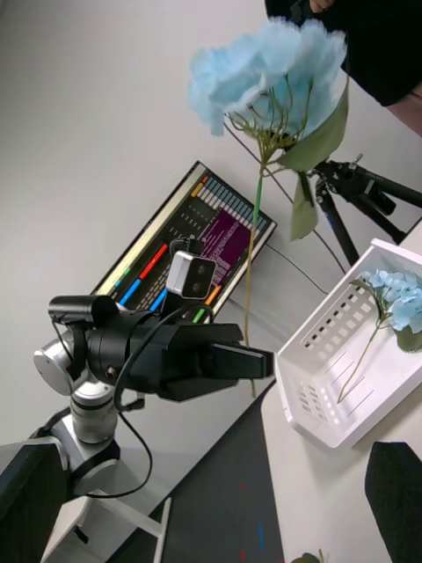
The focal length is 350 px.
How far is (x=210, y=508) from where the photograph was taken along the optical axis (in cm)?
234.8

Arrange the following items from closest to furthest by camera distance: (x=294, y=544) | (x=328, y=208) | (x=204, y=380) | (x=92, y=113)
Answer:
(x=204, y=380) < (x=294, y=544) < (x=328, y=208) < (x=92, y=113)

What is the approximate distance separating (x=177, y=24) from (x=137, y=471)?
3288 millimetres

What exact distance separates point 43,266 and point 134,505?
2275 millimetres

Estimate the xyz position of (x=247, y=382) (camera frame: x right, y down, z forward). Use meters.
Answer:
(0.314, 0.765, 2.657)

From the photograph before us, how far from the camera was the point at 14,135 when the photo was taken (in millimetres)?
2137

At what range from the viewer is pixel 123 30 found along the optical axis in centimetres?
203.1

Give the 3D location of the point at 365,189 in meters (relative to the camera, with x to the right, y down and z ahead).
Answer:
(0.443, -0.261, 0.960)

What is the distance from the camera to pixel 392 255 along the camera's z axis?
670 mm

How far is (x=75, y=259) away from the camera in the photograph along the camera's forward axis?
2.252 metres

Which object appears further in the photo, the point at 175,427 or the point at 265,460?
the point at 175,427

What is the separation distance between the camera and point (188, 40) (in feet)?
6.725

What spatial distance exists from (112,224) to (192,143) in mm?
728

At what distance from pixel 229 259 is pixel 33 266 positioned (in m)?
1.272

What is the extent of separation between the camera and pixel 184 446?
283.6cm

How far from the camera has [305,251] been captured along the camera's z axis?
2.269 m

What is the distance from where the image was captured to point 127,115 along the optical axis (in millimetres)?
2143

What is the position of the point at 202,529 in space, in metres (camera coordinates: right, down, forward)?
(-0.026, 1.629, 2.260)

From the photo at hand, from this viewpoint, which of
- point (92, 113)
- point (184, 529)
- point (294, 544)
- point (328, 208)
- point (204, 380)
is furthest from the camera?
point (184, 529)

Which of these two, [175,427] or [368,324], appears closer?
[368,324]

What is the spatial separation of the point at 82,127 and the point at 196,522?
2.748 meters

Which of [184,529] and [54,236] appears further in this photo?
[184,529]

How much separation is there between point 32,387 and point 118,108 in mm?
1939
